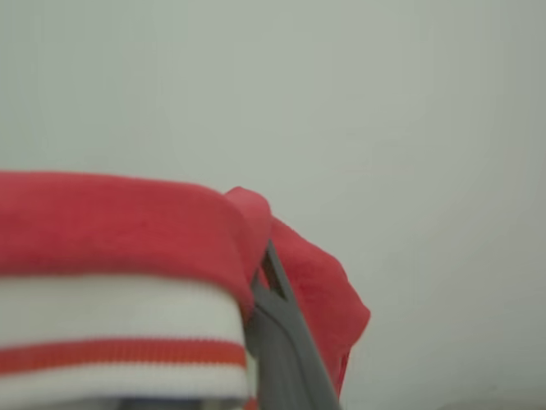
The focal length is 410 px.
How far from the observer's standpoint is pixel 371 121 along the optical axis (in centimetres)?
50.8

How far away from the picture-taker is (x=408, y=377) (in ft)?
1.907

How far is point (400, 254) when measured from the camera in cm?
54.0

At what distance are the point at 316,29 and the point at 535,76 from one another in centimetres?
24.8

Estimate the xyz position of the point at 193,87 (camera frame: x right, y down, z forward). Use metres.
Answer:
(-0.110, -0.161, 0.544)

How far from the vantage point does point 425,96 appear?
488mm

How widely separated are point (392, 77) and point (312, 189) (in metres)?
0.167

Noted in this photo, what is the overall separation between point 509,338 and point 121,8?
0.677 meters

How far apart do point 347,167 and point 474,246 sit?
18.4 centimetres

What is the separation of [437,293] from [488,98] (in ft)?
0.816

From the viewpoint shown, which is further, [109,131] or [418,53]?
[109,131]

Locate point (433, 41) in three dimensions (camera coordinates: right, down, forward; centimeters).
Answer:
(18.1, -18.6, 47.2)

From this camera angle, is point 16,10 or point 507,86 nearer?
point 507,86

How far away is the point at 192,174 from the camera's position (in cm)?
57.5

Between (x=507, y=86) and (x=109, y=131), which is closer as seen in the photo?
(x=507, y=86)

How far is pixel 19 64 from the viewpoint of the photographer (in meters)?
0.592

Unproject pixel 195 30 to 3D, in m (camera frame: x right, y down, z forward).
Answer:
(-0.104, -0.230, 0.525)

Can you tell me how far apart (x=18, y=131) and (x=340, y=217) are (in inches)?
20.78

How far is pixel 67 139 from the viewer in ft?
1.988

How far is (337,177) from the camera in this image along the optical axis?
0.533 m

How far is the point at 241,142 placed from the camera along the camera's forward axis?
0.549 meters
